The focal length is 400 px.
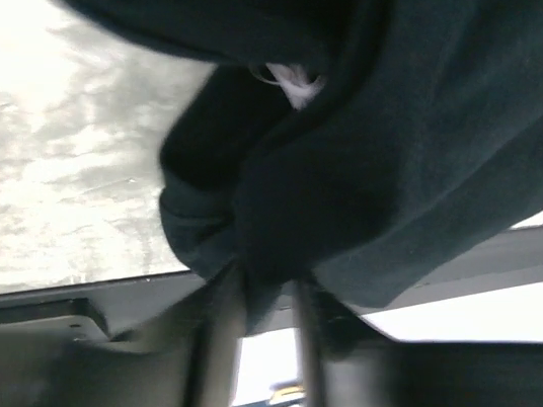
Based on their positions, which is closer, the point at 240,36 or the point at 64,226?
the point at 240,36

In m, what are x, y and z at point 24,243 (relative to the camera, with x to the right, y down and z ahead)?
(-0.103, 0.017, 0.167)

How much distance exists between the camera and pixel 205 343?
73mm

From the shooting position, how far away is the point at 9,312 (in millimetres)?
210

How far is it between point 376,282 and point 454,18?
0.160 metres

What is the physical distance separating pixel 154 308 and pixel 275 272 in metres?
0.144

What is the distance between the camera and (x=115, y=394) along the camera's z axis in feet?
0.144

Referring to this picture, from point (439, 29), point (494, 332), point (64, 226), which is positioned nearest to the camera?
point (439, 29)

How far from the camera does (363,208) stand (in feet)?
0.388

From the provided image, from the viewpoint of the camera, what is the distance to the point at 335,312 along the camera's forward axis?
9.0 centimetres

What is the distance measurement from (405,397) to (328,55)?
0.079m

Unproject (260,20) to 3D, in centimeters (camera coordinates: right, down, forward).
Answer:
(-0.2, -4.0, 8.7)

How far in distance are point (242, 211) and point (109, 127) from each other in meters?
0.048

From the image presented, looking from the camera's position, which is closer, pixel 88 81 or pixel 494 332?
pixel 88 81

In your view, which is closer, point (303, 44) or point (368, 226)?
point (303, 44)

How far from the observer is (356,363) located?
0.033 metres

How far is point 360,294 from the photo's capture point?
22.9 centimetres

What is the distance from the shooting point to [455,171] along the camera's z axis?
0.130m

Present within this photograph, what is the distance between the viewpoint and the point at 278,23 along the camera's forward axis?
0.088 meters

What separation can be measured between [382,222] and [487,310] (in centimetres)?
38.5

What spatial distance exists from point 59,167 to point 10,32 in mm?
49

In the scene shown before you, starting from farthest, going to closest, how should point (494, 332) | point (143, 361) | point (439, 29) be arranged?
point (494, 332), point (439, 29), point (143, 361)

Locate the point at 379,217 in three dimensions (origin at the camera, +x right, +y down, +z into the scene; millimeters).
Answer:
(33, 4, 119)
